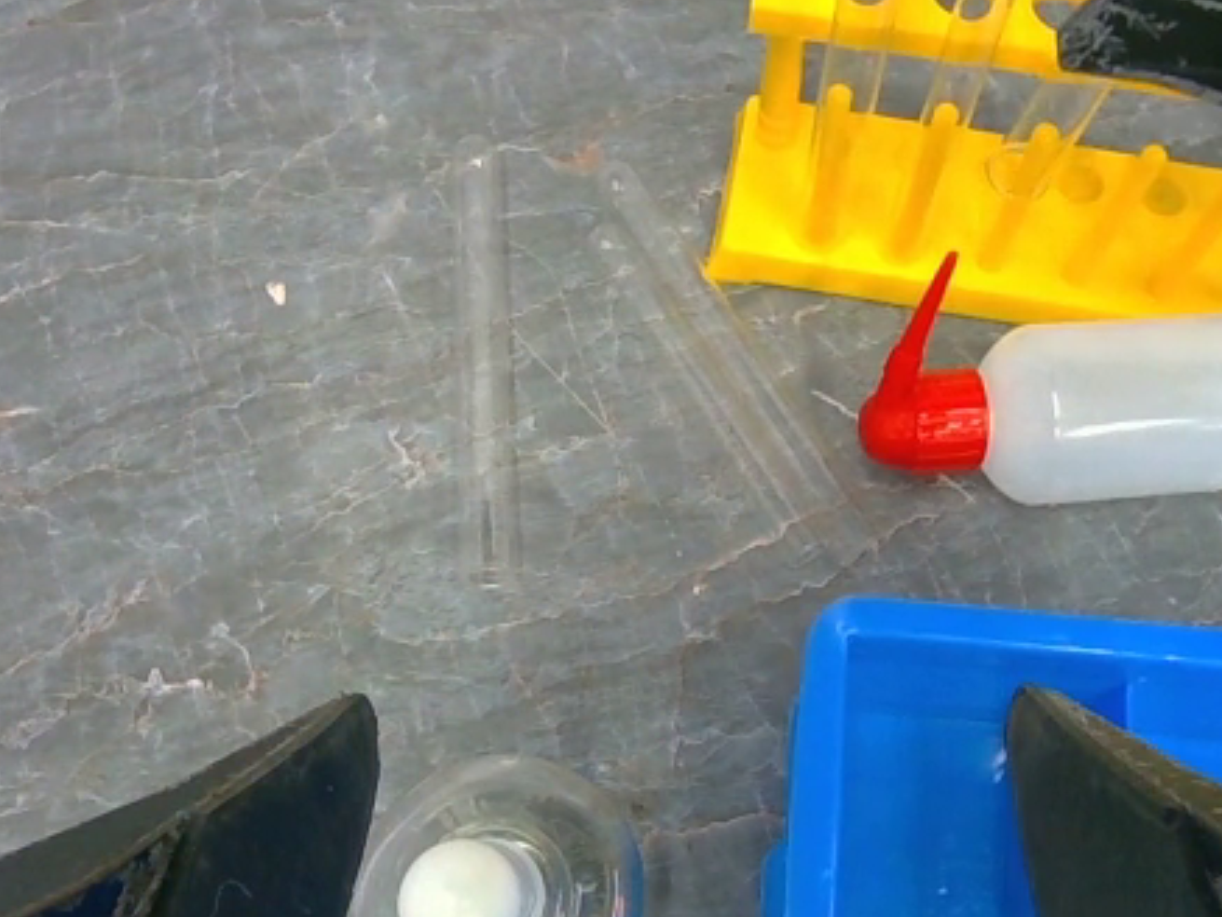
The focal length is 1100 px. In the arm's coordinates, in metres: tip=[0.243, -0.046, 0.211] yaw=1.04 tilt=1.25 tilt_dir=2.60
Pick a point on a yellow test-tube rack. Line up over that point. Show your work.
Yellow test-tube rack: pixel (845, 202)
Spot straight below the gripper: (679, 883)
Offset right in the picture: about 0.061 m
Offset up in the picture: about 0.242 m
Picture right, in the arm's axes = (cos(yaw), sin(yaw)) = (cos(1.04), sin(1.04)) = (0.506, 0.862)
Picture up, in the arm's axes = (-sin(yaw), cos(yaw)) = (-0.862, 0.506)
Move = offset right * picture right + offset up * picture up = 0.061 * (0.506, 0.862) + 0.242 * (-0.862, 0.506) = (-0.178, 0.175) m
Goal = tip + move = (0.243, -0.046) + (-0.178, 0.175) = (0.065, 0.129) m
Length of the move = sqrt((-0.178)^2 + 0.175^2) = 0.250 m
Lined up already (within 0.02 m)? 0.250 >= 0.02, so no
